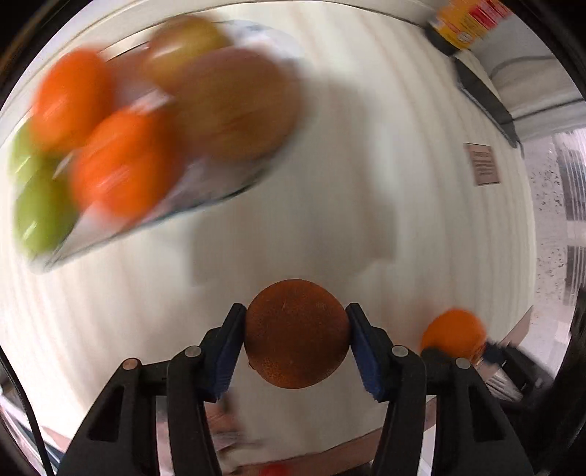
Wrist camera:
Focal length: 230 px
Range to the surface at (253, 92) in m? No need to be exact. 0.07
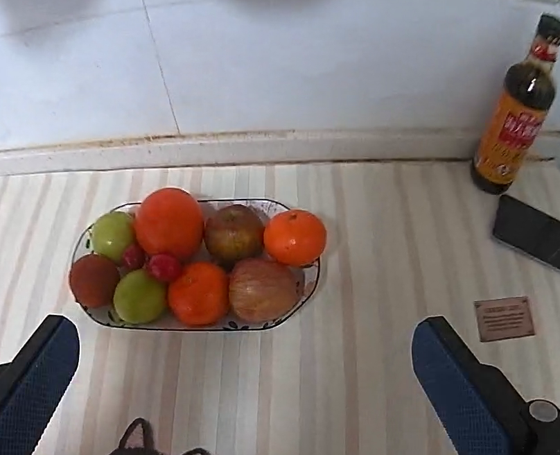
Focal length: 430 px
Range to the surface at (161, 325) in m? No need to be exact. 0.44
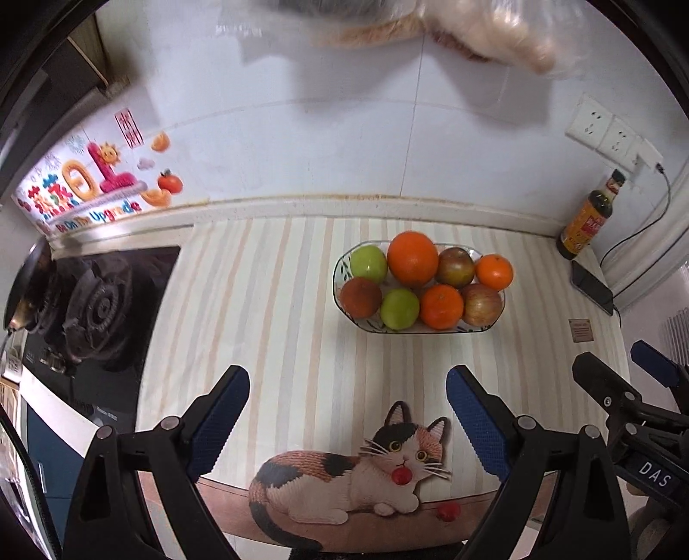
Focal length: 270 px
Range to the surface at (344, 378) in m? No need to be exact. 0.35
